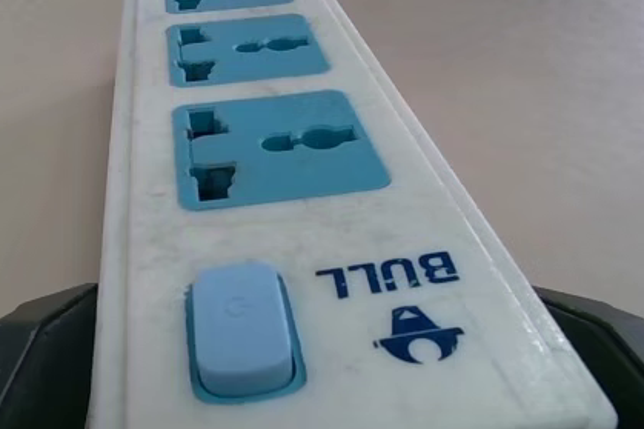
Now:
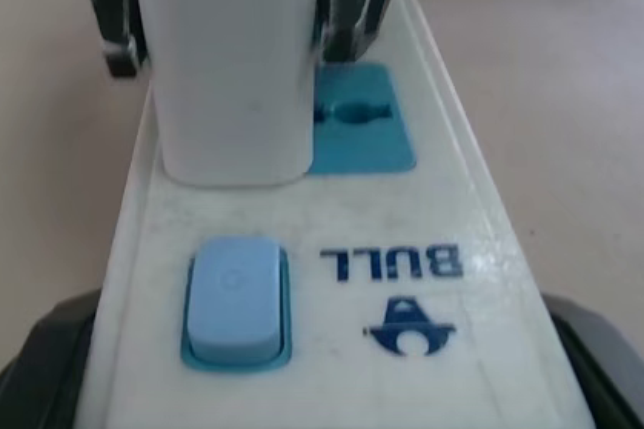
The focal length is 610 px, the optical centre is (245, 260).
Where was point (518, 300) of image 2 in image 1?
on the gripper
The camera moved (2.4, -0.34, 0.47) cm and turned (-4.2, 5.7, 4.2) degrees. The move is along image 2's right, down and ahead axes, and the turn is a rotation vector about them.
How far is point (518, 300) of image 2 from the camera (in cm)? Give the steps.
Same point in image 1: it moves with the camera, so can't triangulate
Estimated depth ≈ 7.3 cm
